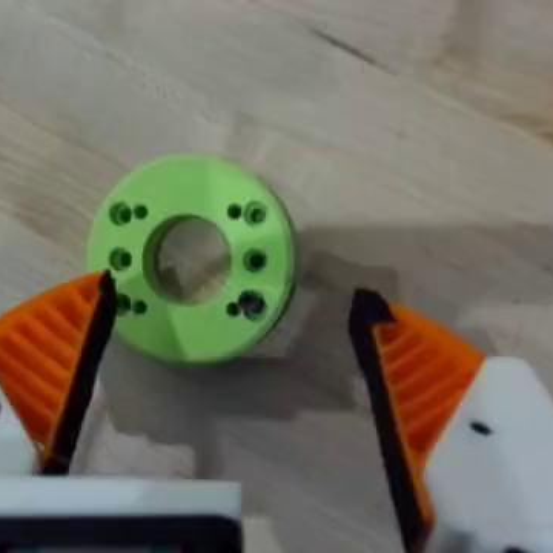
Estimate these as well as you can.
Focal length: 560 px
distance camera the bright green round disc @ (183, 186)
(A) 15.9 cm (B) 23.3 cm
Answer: B
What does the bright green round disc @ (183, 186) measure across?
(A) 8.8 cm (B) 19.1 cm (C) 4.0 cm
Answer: A
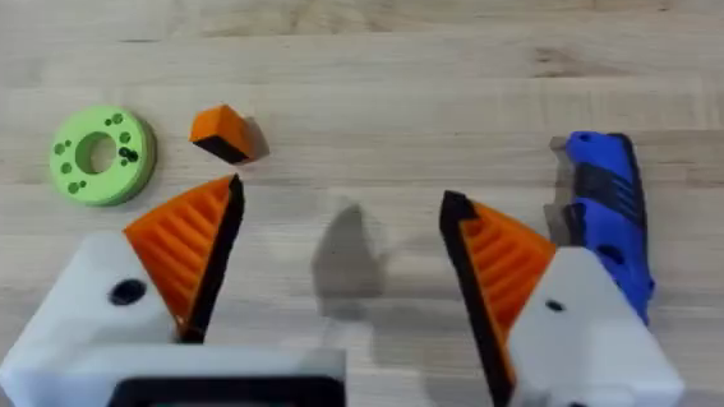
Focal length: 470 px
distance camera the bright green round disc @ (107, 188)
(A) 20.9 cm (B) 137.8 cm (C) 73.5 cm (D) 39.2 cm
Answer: D
